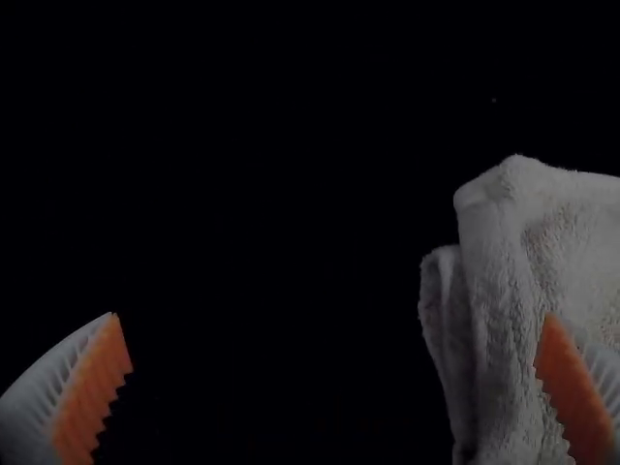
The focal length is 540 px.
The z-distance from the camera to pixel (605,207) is 18.7 centimeters.
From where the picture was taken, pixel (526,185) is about 18.1 centimeters away.
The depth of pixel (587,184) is 18.8 centimeters.
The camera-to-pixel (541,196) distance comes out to 18.3 centimeters.
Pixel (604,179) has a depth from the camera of 19.1 centimeters.
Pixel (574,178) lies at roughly 18.9 centimeters from the camera.
